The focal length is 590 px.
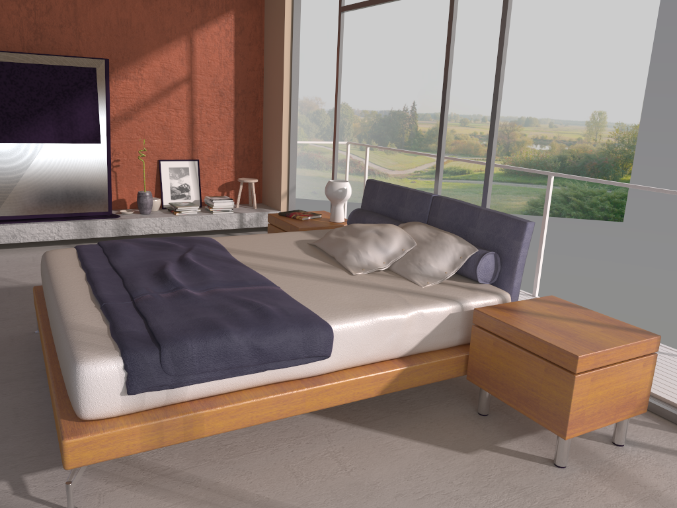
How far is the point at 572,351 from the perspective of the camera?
96.0 inches

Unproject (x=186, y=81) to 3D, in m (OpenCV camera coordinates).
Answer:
(-1.71, -1.94, 6.58)

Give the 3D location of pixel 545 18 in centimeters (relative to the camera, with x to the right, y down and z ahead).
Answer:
(747, -850, 2114)

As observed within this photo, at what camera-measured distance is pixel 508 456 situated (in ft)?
8.77

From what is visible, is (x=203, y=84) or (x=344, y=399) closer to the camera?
(x=344, y=399)

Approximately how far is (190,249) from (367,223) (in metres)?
1.28

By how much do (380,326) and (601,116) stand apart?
21.7 m

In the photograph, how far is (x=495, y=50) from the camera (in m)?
21.7

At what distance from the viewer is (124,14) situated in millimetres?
6121

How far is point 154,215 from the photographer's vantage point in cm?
633

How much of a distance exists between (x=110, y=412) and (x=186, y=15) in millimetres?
5338

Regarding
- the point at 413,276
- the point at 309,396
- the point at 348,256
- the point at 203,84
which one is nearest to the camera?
the point at 309,396

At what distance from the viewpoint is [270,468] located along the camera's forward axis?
250cm

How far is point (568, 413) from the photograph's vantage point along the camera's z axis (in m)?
2.46

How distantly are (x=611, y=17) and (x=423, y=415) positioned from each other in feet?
72.3

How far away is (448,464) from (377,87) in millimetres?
21504

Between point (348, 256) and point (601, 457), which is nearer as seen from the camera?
point (601, 457)

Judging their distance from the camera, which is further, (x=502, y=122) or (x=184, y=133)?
(x=502, y=122)

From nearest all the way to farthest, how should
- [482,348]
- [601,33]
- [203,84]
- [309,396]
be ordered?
[309,396]
[482,348]
[203,84]
[601,33]

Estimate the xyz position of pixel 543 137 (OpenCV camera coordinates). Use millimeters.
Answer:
(7740, -4375, 22107)

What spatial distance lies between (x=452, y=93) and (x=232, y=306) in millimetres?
21203

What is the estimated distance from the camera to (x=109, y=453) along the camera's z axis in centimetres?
220

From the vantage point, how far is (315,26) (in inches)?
890
